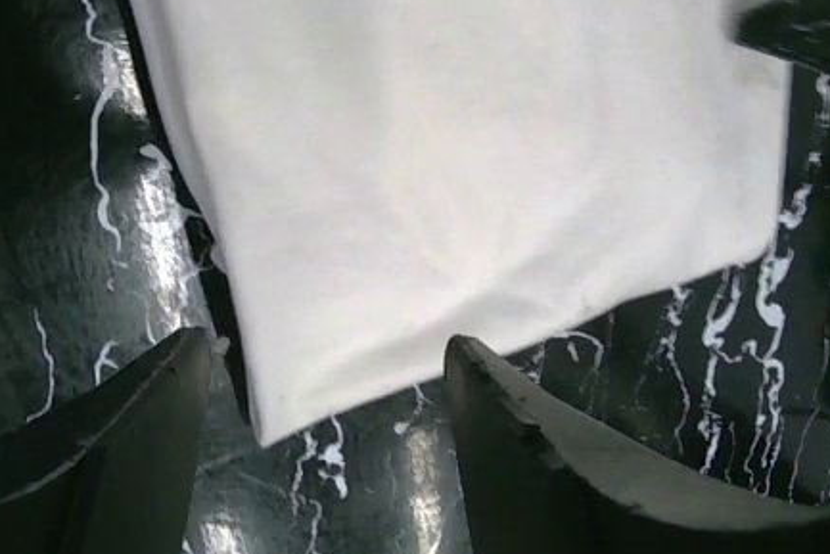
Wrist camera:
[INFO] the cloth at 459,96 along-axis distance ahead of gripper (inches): 4.1
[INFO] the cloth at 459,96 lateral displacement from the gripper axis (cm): right by 3.9
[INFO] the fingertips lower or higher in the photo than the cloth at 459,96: lower
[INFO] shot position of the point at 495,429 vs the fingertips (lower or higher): lower
